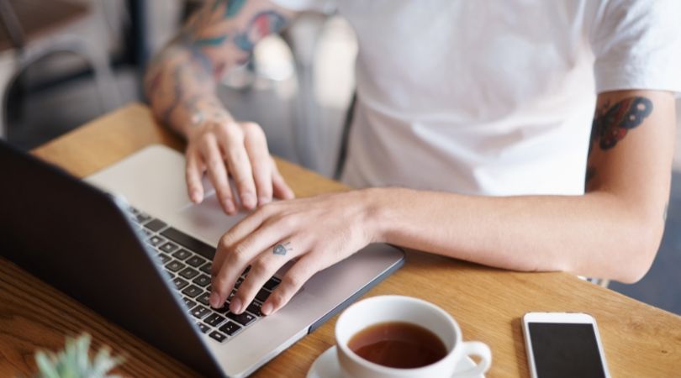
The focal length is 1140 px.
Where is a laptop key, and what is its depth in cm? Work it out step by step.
Location: (189, 243)
Edge pixels: (163, 230), (214, 255)
Size in the image = sqrt((214 - 163)^2 + (255 - 230)^2) = 57 px
True size: about 5.3 cm
Depth = focal length * true size / size in the image = 1140 * 5.3 / 57 = 106.0 cm
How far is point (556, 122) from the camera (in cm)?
121.3
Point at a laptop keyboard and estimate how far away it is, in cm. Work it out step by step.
Location: (197, 278)
Edge pixels: (131, 207), (244, 328)
Size in the image = sqrt((244 - 131)^2 + (328 - 207)^2) = 166 px
True size: about 14.6 cm
Depth = focal length * true size / size in the image = 1140 * 14.6 / 166 = 100.3 cm
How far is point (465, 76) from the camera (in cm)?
124.1
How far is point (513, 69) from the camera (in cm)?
120.2
